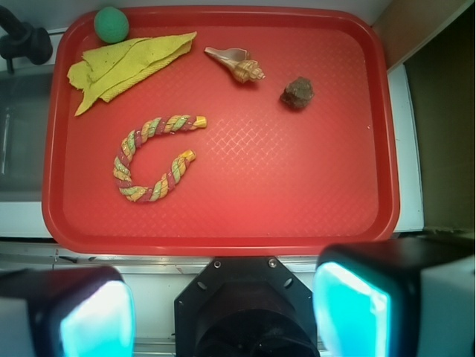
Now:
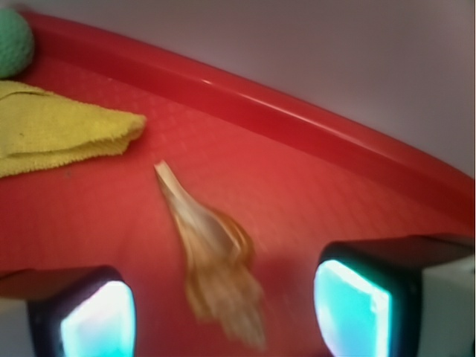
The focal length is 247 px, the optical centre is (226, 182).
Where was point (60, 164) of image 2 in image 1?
[173, 58]
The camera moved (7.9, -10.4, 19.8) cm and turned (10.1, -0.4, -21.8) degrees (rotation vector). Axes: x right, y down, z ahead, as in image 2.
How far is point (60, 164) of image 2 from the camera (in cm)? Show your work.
In image 1: (173, 58)
Lens distortion: too large to triangulate
Depth: about 13.0 cm
